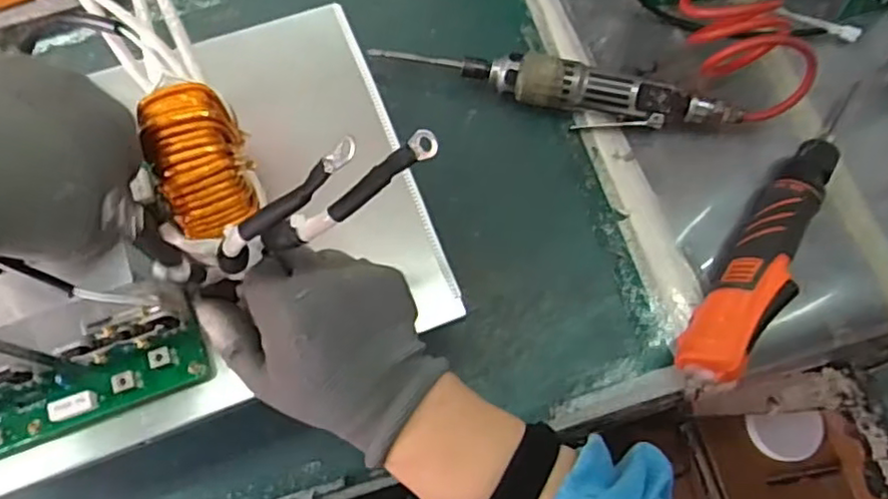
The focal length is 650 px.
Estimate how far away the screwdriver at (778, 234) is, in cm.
51.8
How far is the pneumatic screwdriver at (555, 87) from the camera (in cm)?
56.3
